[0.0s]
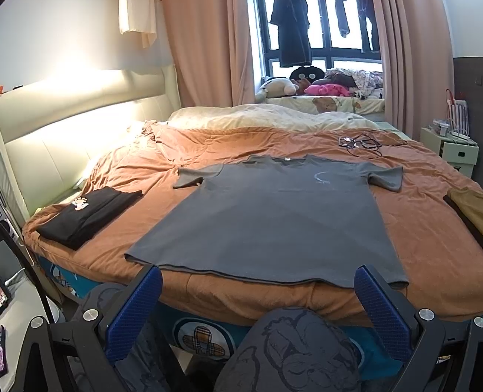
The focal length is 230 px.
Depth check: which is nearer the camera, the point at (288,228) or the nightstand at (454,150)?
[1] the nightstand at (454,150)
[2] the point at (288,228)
2
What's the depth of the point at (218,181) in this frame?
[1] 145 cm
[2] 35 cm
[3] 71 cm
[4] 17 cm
3
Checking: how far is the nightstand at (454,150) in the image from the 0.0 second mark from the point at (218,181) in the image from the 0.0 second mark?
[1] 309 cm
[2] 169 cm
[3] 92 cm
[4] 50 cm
2
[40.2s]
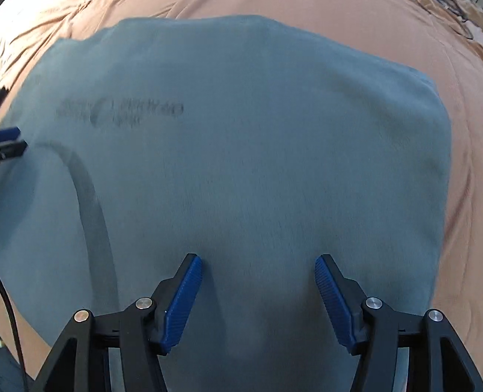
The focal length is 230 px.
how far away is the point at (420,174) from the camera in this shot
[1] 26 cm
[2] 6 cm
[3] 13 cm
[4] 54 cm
3
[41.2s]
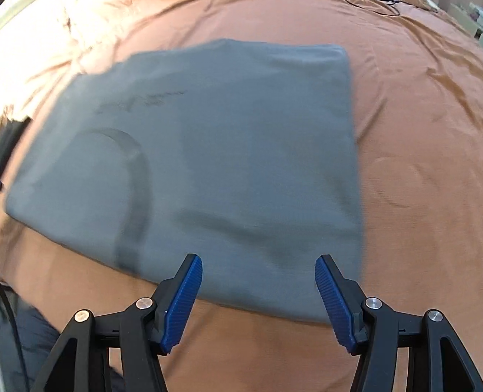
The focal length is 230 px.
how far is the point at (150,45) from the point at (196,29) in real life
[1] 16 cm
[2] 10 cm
2
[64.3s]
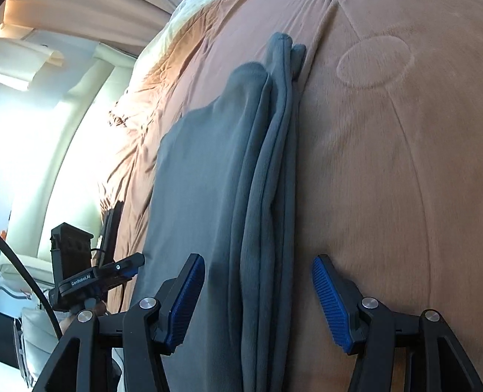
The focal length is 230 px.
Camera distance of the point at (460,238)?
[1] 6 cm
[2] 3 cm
1
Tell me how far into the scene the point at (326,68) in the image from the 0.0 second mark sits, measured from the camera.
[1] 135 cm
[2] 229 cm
2
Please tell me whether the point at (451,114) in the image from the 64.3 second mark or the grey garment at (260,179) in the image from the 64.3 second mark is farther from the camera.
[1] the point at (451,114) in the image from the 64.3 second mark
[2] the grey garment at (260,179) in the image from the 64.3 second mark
2
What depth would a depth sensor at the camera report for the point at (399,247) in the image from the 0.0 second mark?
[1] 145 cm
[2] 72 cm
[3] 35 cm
3
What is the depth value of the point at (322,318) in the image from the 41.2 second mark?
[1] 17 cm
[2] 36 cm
1
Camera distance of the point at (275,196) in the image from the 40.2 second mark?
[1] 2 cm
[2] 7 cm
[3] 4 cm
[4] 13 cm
4
